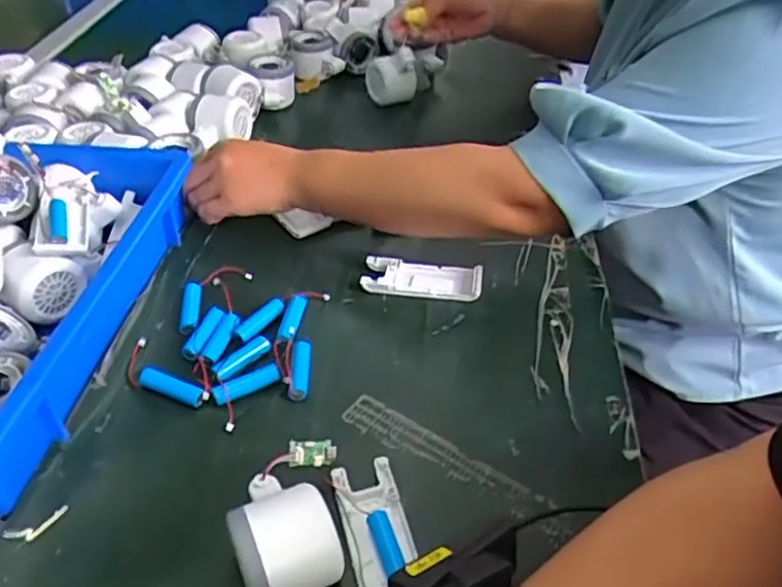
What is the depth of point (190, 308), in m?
0.54
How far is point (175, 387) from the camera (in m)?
0.48
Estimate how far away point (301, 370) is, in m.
0.49
